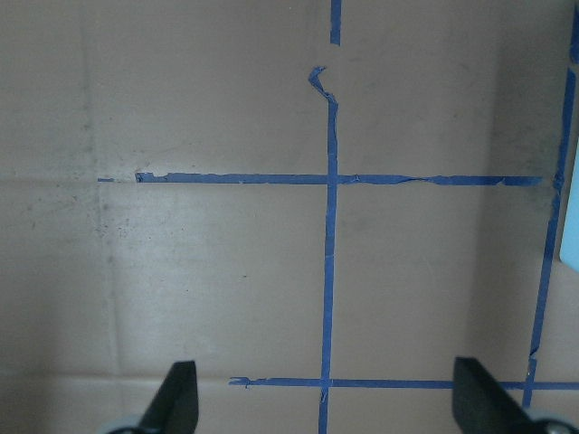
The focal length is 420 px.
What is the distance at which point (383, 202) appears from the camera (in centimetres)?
44.9

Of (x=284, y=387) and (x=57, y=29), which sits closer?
(x=57, y=29)

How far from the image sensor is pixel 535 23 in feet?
1.339

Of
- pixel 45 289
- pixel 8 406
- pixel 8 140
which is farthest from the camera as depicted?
pixel 8 406

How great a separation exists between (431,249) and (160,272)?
11.90 inches

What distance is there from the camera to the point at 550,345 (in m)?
0.480

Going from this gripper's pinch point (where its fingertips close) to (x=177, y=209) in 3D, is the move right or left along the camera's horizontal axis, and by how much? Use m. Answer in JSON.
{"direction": "left", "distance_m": 0.138}

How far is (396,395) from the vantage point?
0.498m

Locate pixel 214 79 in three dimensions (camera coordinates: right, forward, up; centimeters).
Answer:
(-8.2, 42.6, 13.8)

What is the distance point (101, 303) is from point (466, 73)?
1.535 ft

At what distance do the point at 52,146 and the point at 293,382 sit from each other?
0.378 m

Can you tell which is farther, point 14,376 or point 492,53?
point 14,376

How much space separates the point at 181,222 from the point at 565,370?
475 millimetres

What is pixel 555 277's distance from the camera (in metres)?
0.463

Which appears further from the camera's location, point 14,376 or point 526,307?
point 14,376

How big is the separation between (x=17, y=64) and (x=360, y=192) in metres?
0.379

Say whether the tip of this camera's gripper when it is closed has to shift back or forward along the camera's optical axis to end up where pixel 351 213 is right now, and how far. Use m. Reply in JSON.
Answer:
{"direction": "forward", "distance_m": 0.293}

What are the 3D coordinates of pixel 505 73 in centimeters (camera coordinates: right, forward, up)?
(21.1, 41.9, 14.1)

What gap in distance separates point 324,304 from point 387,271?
8.0 cm

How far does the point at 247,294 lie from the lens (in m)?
0.475

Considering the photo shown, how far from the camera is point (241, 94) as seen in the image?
16.88 inches

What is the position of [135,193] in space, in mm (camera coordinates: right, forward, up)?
(-173, 453, 23)

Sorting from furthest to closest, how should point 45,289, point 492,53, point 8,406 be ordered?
point 8,406 > point 45,289 > point 492,53

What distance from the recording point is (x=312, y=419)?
1.664 ft

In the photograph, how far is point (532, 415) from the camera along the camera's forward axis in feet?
1.641

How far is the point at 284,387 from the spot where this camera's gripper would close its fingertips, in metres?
0.370

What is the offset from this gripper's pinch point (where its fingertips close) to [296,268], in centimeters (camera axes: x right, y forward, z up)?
(-0.9, 30.7, -0.1)
